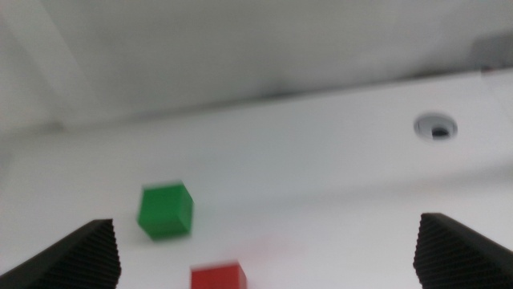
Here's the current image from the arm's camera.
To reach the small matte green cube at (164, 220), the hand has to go left.
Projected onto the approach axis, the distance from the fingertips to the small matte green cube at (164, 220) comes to 0.276 m.
